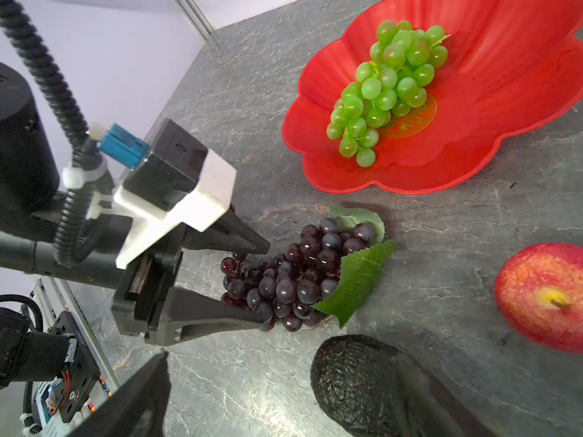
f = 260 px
> Would the red apple have to move rightward in the picture to reach its centre?
No
> Counting everything to the gripper's right as seen by the camera, is the blackish avocado one of the things counted?
Yes
> If the red apple were knocked straight sideways toward the farther of the photo's left and right edges, which edge would it head for, right or left?
Left
